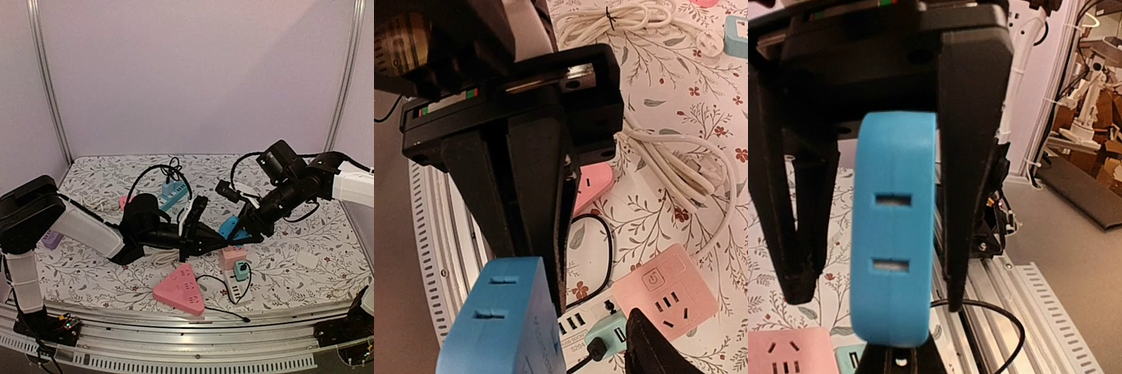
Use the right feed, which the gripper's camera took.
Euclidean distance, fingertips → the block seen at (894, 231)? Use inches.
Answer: roughly 2.1 in
